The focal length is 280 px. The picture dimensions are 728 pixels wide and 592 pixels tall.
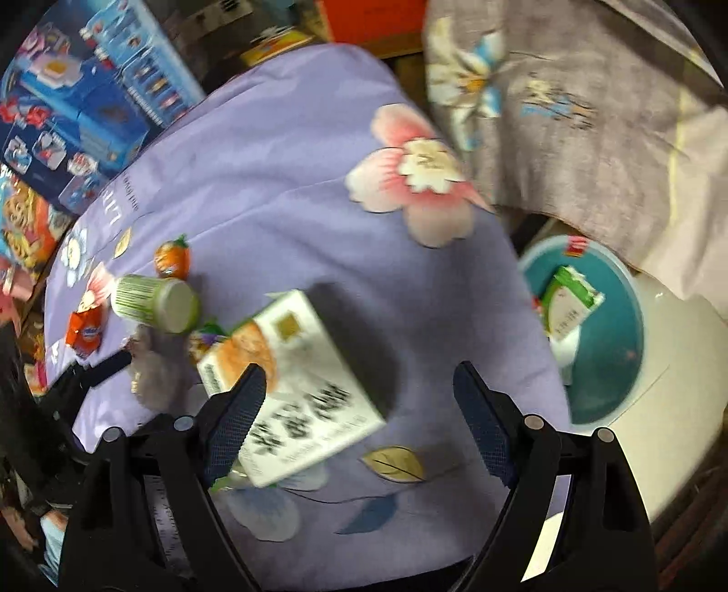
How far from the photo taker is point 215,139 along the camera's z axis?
1.023 ft

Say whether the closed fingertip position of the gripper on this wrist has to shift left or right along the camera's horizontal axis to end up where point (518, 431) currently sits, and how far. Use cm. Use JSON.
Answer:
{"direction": "right", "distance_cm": 4.7}

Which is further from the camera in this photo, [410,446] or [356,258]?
[356,258]

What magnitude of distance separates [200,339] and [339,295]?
132mm

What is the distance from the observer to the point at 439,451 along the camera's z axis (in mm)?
177

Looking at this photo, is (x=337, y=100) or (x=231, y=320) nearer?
(x=231, y=320)

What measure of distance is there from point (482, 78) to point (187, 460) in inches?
19.97

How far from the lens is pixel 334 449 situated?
5.37 inches

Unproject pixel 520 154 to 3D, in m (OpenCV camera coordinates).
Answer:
(0.234, -0.202, 0.321)

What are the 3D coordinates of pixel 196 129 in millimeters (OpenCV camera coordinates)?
(-249, -250, 319)

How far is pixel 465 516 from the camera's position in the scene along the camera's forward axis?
0.155m

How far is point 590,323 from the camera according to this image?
0.326 meters

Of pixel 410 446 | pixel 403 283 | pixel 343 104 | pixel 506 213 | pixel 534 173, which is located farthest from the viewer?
pixel 506 213

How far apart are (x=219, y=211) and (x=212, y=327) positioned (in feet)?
0.443

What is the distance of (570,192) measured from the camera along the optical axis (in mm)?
259

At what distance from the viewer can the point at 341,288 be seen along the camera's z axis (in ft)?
0.746

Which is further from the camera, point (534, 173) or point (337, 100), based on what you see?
point (534, 173)

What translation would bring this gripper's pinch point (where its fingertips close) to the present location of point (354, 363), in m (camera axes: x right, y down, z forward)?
(-0.005, 0.016, 0.079)

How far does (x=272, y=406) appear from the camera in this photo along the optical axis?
149 millimetres

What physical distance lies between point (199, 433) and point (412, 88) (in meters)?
0.552

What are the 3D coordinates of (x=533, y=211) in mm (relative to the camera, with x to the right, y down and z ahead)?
(238, -113, 319)

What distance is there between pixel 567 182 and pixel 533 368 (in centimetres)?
24.9

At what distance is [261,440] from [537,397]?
0.197 meters

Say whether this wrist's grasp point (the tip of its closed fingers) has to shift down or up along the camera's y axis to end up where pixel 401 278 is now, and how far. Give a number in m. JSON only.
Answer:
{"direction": "up", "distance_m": 0.048}

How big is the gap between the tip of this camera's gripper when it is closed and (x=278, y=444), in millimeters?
72

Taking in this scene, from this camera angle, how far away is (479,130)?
413mm

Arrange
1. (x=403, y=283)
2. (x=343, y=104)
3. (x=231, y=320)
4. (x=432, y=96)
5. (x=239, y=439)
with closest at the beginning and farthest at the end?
(x=239, y=439)
(x=403, y=283)
(x=231, y=320)
(x=343, y=104)
(x=432, y=96)
